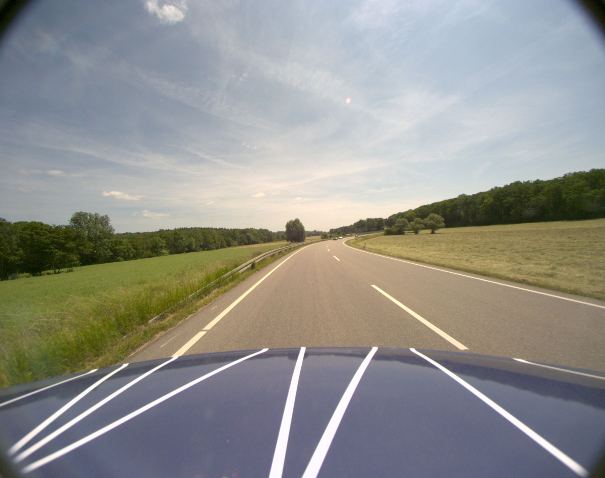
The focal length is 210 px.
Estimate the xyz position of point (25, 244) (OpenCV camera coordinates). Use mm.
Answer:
(-56563, 516, 43149)

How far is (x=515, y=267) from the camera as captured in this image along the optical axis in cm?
1422

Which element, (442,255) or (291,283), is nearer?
(291,283)

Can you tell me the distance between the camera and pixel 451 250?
2849cm

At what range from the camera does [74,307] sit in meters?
8.56

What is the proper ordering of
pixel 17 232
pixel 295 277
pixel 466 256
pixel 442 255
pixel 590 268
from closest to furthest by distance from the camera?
pixel 295 277 < pixel 590 268 < pixel 466 256 < pixel 442 255 < pixel 17 232

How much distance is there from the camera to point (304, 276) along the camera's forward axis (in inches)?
367

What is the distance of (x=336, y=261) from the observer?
14.9m

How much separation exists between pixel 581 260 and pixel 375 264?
55.6ft

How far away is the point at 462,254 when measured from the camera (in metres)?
24.1

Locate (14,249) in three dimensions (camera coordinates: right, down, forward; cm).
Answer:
(-5610, 159, 4123)

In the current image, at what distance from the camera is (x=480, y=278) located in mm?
8095

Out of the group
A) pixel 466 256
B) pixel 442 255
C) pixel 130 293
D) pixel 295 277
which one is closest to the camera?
pixel 295 277

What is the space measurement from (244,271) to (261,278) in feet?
2.88

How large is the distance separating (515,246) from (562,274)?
21.3 metres

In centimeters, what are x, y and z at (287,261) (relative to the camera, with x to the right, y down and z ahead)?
(-120, 150, 1553)

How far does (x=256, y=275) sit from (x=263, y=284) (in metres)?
2.36

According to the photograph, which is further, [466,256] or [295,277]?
[466,256]

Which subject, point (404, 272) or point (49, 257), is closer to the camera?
point (404, 272)

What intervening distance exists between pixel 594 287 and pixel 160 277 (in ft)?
80.0

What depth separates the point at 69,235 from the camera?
4829 cm

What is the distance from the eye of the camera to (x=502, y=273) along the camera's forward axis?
521 inches

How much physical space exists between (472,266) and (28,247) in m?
73.7
